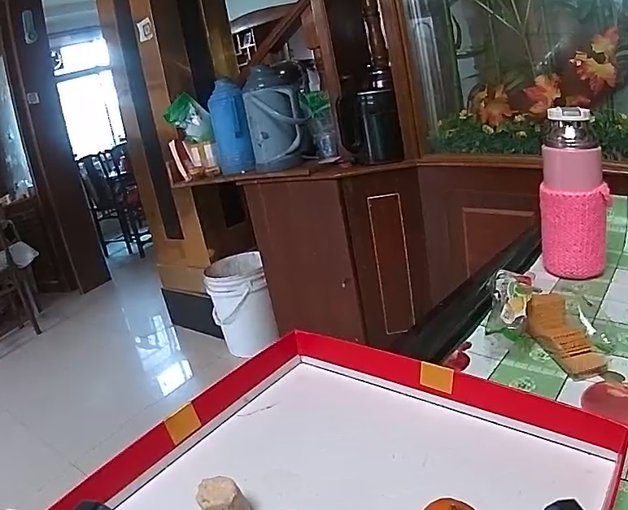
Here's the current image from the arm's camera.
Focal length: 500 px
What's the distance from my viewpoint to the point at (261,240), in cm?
180 centimeters
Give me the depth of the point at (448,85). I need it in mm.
1448 millimeters
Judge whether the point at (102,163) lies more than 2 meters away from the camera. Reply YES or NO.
YES
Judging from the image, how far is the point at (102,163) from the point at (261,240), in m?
2.94 meters
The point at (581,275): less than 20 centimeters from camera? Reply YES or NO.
NO
